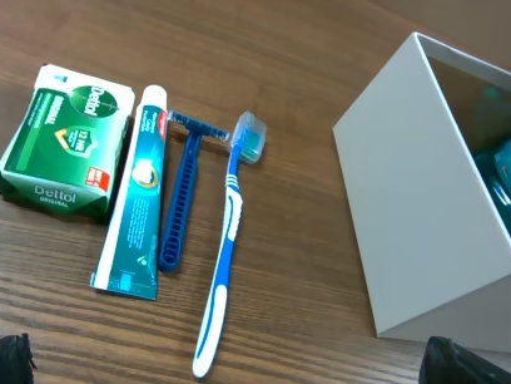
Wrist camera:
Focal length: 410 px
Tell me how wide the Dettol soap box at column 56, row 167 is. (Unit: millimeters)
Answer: My estimate is 52mm.
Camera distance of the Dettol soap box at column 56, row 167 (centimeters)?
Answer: 20.5cm.
